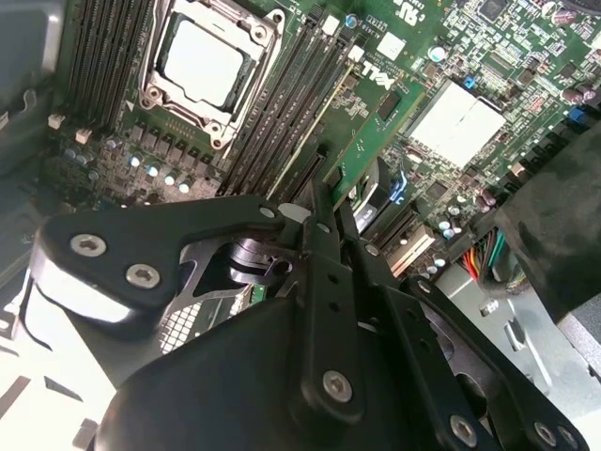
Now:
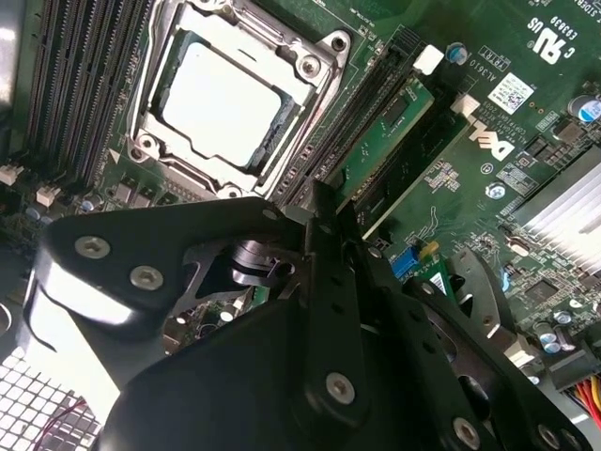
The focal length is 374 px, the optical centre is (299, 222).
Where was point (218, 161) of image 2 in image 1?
[203, 103]
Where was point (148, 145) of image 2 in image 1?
[155, 94]
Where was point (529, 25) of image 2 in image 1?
[394, 1]
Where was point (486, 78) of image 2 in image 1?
[374, 36]
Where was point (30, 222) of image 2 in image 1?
[66, 163]
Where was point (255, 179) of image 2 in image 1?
[230, 116]
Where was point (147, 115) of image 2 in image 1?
[153, 72]
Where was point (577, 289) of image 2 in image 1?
[459, 187]
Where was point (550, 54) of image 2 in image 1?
[410, 18]
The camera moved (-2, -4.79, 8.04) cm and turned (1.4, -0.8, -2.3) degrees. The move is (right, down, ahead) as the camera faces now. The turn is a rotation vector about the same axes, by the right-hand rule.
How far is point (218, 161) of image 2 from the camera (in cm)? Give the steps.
In image 1: (203, 103)
Lens distortion: small
Corrected for the turn = (203, 103) rotated by (-1.4, 0.8, 2.3) degrees = (214, 110)
Parallax in y = 110 − 161 = -51 px
Pixels from centre = 110 − 222 = -112 px
Depth = (focal length × move down − pixels from centre × move ahead) ÷ parallax = (374 × (-4.79) − (-112) × 8.04) ÷ (-51) = (-1791.46 − (-900.48)) ÷ (-51) = -890.98 ÷ (-51) = 17.5 cm
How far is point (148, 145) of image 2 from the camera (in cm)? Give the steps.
In image 1: (155, 94)
Lens distortion: small
Corrected for the turn = (155, 94) rotated by (-1.4, 0.8, 2.3) degrees = (167, 99)
Parallax in y = 99 − 145 = -46 px
Pixels from centre = 99 − 222 = -123 px
Depth = (focal length × move down − pixels from centre × move ahead) ÷ parallax = (374 × (-4.79) − (-123) × 8.04) ÷ (-46) = (-1791.46 − (-988.92)) ÷ (-46) = -802.54 ÷ (-46) = 17.4 cm
